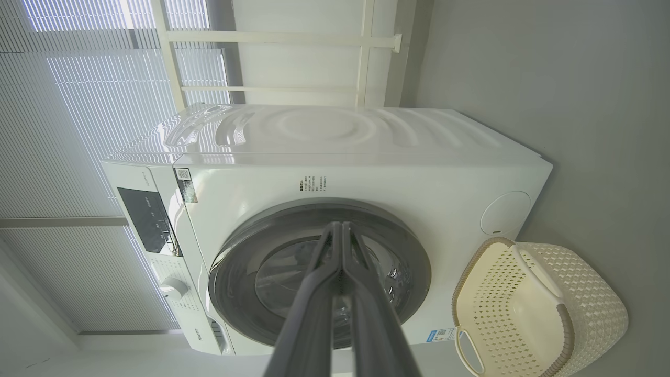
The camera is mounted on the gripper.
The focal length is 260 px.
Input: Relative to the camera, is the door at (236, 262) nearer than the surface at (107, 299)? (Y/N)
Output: Y
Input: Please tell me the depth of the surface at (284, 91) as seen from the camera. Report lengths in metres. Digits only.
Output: 1.31
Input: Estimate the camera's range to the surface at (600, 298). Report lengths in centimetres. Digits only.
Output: 37
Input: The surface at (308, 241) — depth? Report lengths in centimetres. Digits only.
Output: 52
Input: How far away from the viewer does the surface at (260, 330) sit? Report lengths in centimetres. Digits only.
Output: 64
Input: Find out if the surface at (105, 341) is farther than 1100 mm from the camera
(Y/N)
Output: Y
